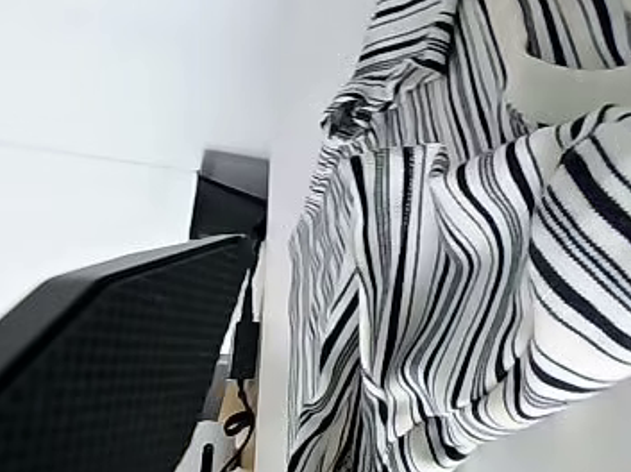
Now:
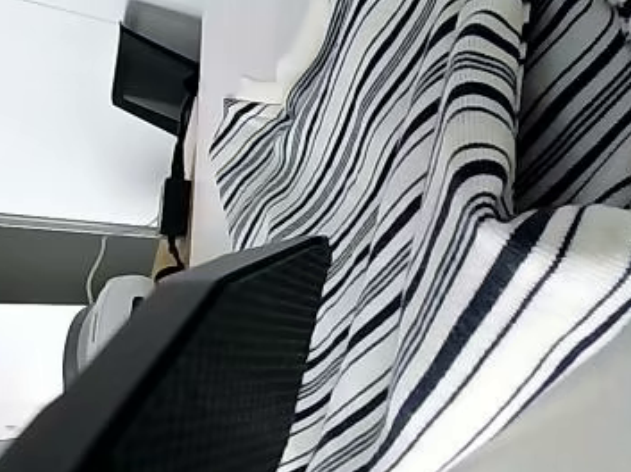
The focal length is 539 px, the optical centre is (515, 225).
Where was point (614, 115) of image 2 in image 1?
moved
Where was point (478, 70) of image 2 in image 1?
moved
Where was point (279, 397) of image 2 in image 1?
on the gripper
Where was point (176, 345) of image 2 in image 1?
on the gripper
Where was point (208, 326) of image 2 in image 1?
on the gripper
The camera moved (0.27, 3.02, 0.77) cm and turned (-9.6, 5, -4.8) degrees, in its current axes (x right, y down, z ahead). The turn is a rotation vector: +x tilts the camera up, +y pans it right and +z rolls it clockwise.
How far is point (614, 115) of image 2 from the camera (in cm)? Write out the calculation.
Same point in image 1: it moved, so can't triangulate
Depth ≈ 11.6 cm
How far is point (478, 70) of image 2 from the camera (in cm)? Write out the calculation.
Same point in image 1: it moved, so can't triangulate
Depth ≈ 12.3 cm
